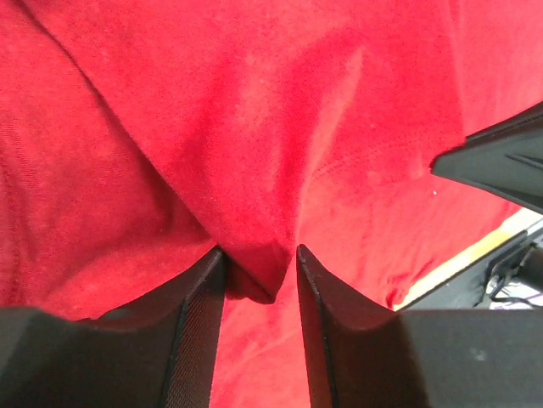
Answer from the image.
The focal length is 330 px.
[INFO] the red cloth at column 172, row 127 side-to-side offset relative to the gripper: Left: 4cm.
[INFO] the red cloth at column 172, row 127 along-axis offset from the fingertips: 4cm.
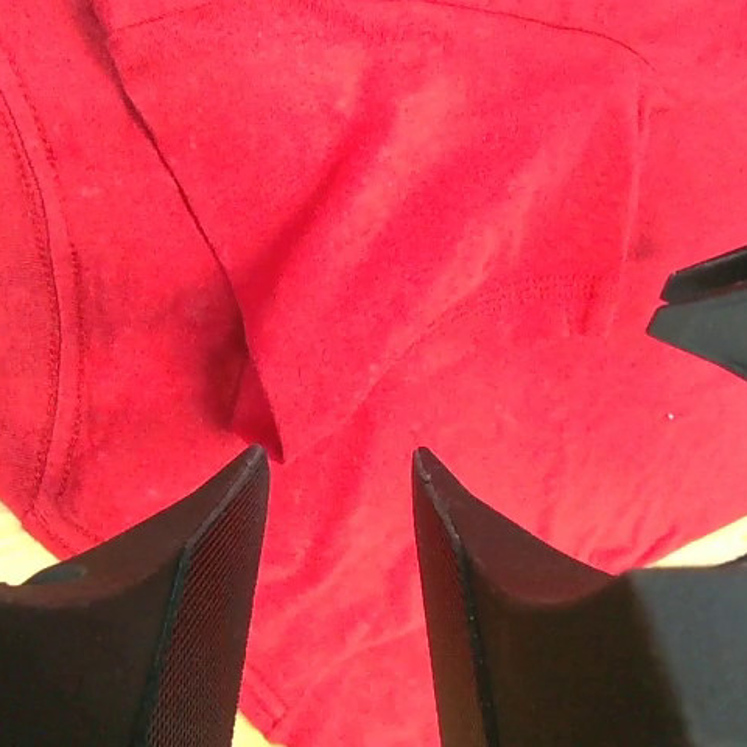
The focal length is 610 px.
[INFO] the dark red soft cloth t-shirt at column 343, row 234 along-axis offset from the fingertips: 9cm.
